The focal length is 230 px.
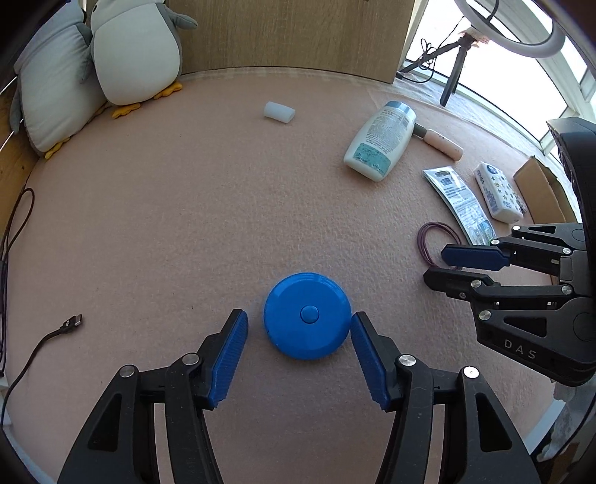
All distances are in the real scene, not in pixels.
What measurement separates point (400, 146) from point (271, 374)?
21.8 cm

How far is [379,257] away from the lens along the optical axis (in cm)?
15.9

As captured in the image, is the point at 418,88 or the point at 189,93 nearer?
the point at 189,93

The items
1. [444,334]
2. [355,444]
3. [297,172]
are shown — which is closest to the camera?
[355,444]

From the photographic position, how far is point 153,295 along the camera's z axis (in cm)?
12.8

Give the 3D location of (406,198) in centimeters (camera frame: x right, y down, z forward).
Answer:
(9.6, -5.0, 18.6)

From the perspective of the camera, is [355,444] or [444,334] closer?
[355,444]

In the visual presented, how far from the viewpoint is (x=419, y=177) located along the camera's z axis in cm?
20.2

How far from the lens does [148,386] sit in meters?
0.060

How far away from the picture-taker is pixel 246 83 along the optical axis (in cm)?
24.1

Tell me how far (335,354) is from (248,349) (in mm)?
52

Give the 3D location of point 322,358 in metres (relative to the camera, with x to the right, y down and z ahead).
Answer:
(0.014, 0.063, 0.127)

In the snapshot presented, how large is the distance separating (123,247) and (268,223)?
11.4 centimetres

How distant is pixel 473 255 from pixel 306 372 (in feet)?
0.481

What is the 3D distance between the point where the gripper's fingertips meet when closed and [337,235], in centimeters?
6.4

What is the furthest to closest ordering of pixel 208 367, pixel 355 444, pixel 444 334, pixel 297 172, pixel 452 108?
pixel 452 108 > pixel 297 172 > pixel 444 334 > pixel 355 444 > pixel 208 367

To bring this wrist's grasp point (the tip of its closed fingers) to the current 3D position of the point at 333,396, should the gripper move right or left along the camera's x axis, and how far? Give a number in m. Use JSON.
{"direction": "right", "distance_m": 0.021}

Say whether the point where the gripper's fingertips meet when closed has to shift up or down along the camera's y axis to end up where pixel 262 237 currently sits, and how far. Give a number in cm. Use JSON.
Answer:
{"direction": "up", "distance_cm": 4.6}

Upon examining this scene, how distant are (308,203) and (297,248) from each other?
0.038 metres

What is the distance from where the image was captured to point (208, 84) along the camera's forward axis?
0.237 meters

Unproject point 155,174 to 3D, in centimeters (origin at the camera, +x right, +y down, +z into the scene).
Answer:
(-12.7, -7.1, 16.5)

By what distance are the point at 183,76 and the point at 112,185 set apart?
238 mm

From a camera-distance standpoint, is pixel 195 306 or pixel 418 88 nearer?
pixel 195 306

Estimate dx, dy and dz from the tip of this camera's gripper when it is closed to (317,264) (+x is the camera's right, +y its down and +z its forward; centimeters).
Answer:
(1.2, -2.8, 2.0)

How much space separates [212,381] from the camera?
0.067m

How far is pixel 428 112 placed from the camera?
0.921 ft

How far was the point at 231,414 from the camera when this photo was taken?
0.107 meters
